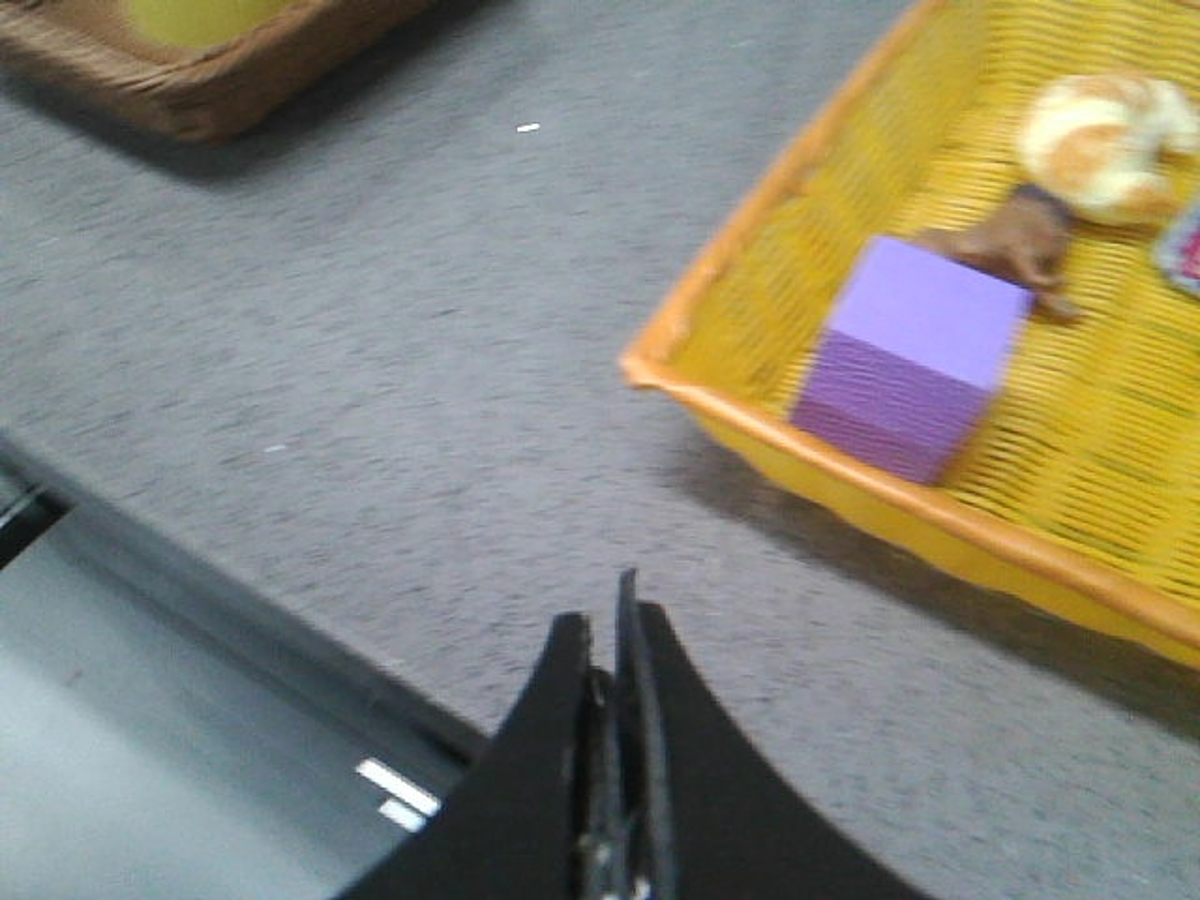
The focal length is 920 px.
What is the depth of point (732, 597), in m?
0.34
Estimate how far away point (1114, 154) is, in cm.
43.3
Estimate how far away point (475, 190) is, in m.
0.48
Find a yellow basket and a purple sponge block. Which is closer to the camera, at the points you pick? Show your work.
Yellow basket: pixel (1064, 507), depth: about 35.7 cm
Purple sponge block: pixel (906, 375), depth: about 31.9 cm
Depths: 31.9 < 35.7
Answer: purple sponge block
